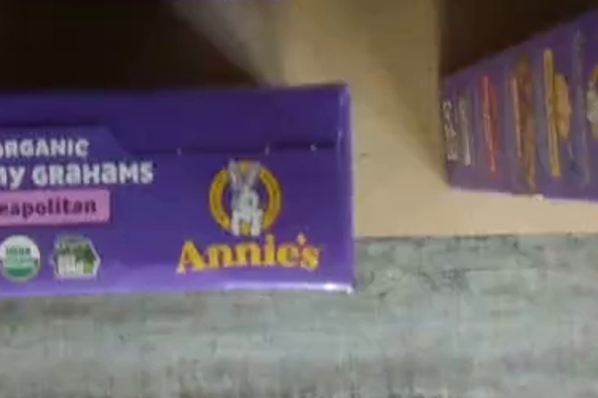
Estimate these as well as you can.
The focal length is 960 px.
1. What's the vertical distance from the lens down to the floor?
Around 19.0 in.
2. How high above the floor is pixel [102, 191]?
Around 10.8 in.
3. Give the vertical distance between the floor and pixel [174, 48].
Around 3.0 in.
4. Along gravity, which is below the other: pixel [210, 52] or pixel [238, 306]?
Pixel [238, 306].
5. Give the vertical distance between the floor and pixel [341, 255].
Around 10.7 in.
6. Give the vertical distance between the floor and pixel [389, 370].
Around 0.0 in.
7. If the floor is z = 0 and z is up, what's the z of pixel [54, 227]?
Around 10.8 in.
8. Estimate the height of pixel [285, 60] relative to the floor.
Around 2.9 in.
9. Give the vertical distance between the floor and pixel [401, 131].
Around 2.8 in.
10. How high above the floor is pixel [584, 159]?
Around 9.4 in.
